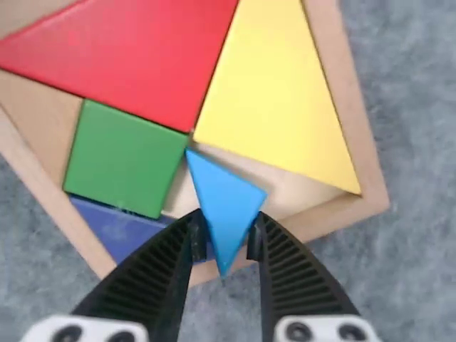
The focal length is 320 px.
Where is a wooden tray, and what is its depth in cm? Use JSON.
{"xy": [350, 107], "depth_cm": 11.8}
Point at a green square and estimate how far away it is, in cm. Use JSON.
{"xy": [125, 160], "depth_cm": 11.7}
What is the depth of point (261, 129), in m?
0.118
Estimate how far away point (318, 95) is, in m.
0.115
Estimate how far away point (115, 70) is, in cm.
10.5
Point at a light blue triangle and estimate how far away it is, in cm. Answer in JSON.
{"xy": [224, 193], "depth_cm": 11.9}
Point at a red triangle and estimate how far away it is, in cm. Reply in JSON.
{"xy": [136, 50], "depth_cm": 10.4}
